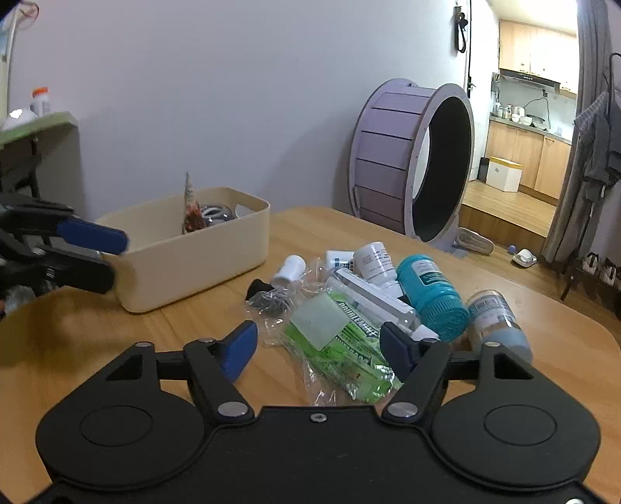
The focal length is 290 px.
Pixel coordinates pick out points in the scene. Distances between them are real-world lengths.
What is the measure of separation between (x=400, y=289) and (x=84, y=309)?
0.338 metres

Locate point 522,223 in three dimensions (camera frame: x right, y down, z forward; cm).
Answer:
(144.8, -23.9, 167.1)

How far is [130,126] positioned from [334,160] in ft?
2.829

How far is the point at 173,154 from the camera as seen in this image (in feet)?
2.488

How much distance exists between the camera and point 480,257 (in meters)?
1.530

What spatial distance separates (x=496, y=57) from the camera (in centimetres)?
230.8

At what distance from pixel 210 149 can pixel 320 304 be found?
31.91 inches

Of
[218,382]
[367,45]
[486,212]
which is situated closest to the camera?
[218,382]

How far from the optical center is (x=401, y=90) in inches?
41.00

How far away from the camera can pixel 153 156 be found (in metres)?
0.713

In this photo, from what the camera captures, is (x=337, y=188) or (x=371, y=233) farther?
(x=337, y=188)

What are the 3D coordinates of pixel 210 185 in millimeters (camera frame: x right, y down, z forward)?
(-354, -238, 891)

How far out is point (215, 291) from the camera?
0.294m

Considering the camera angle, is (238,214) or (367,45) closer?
(238,214)

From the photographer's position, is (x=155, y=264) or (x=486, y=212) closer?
(x=155, y=264)

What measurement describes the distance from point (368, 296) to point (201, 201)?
27.1 cm

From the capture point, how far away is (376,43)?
1093mm

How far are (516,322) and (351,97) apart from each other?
4.003 feet

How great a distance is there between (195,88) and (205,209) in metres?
0.619

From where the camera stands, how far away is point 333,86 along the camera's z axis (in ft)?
3.456

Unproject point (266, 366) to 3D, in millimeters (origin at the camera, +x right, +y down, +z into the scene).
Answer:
(-39, 85, 212)

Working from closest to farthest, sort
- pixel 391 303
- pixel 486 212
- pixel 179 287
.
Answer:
pixel 391 303
pixel 179 287
pixel 486 212

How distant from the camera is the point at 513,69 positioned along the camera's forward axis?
231.0 centimetres
